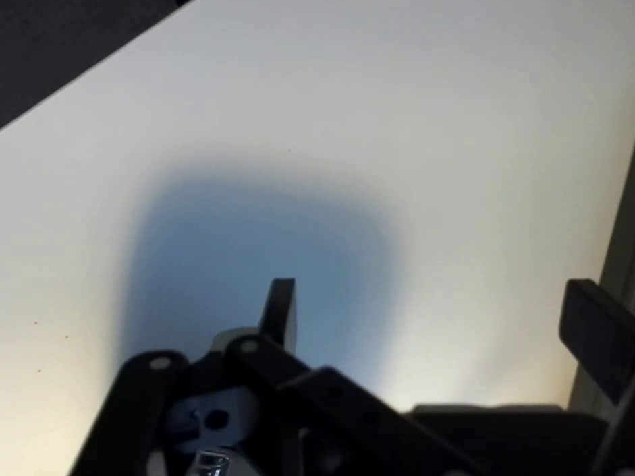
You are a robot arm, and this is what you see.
- Order the point at (353, 323) and the point at (213, 24) by distance to the camera: which is closest?
- Comparing the point at (353, 323) and the point at (213, 24), the smaller distance from the camera belongs to the point at (213, 24).
- How far off is the point at (310, 325) from the point at (355, 58)? A rough figure will do.
- Measured point to point, the point at (355, 58) and the point at (310, 325) are 200 mm apart.
- distance camera the point at (97, 309)
A rough figure will do.
- The z-distance from the camera to the point at (97, 309) is 395 mm.
- Depth to the point at (449, 88), please. A rough figure will do.
- The photo places the point at (449, 88) at a depth of 333 mm.
- Please verify whether the lens is less than 700 mm from the point at (355, 58).
- yes
- what is distance of the point at (631, 100) to the camera
A rough figure will do.
- The camera is separated from the point at (631, 100) by 326 mm.
- what is distance of the point at (310, 325) to the camera
A rough figure will do.
- The estimated depth of the point at (310, 325) from the camera is 388 mm.
